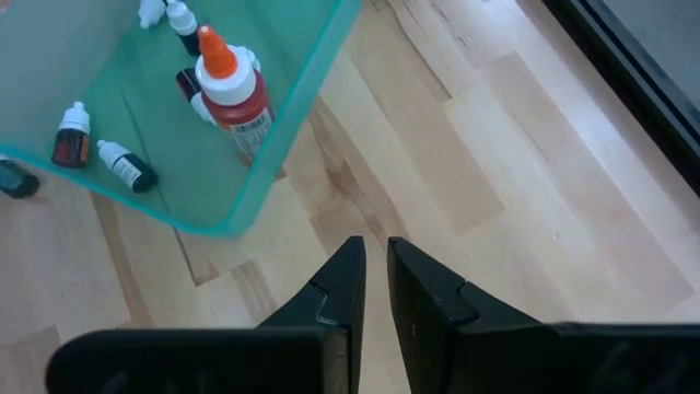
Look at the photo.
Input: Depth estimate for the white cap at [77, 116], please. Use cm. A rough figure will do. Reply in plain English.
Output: Relative to the camera, the white cap at [77, 116] sits at a depth of 25 centimetres.
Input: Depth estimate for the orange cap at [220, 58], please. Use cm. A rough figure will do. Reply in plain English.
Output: Relative to the camera, the orange cap at [220, 58] sits at a depth of 17 centimetres.
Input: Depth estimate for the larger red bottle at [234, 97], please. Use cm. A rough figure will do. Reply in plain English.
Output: Relative to the camera, the larger red bottle at [234, 97] sits at a depth of 18 centimetres.
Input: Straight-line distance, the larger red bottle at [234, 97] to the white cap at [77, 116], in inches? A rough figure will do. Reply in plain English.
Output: The estimated distance from the white cap at [77, 116] to the larger red bottle at [234, 97] is 6 inches.
